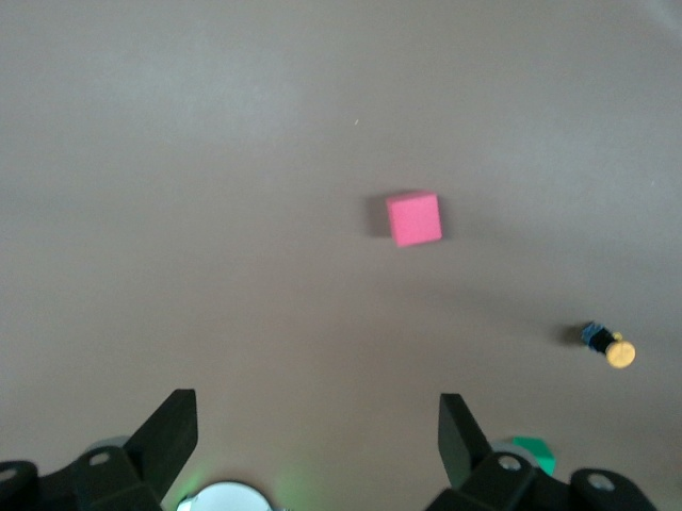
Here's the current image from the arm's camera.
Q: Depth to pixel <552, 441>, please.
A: around 27.6 inches
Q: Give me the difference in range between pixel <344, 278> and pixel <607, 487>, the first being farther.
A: around 21.0 inches
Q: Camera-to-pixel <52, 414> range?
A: around 27.0 inches
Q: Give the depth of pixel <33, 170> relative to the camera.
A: around 22.9 inches
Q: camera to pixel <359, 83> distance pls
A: around 21.8 inches
